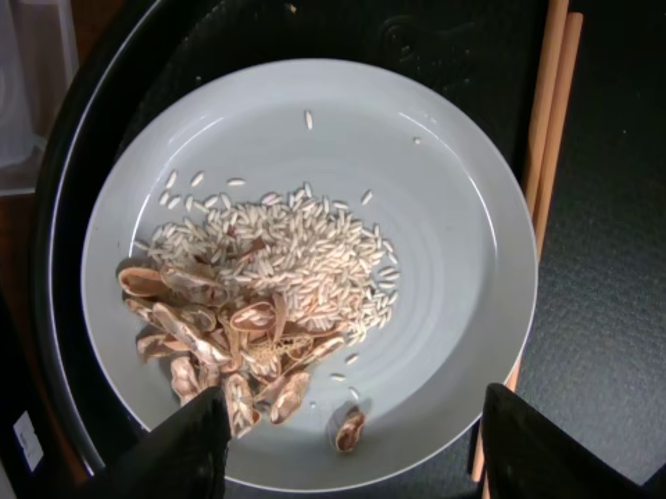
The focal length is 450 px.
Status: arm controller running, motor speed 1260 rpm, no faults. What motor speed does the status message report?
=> The reported motor speed is 1260 rpm.
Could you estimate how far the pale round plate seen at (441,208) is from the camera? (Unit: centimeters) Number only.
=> 19.7
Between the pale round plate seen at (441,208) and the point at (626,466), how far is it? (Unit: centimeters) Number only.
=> 18.6
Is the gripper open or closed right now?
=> Open
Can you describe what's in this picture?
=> A pale round plate holding a pile of white rice-like grains and some brown shells sits on a dark surface, with a pair of thin sticks beside it and two dark gripper fingers at the bottom.
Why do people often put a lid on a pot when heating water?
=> A lid keeps the heat in, so the water boils sooner.
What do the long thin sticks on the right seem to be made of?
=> Wood or bamboo
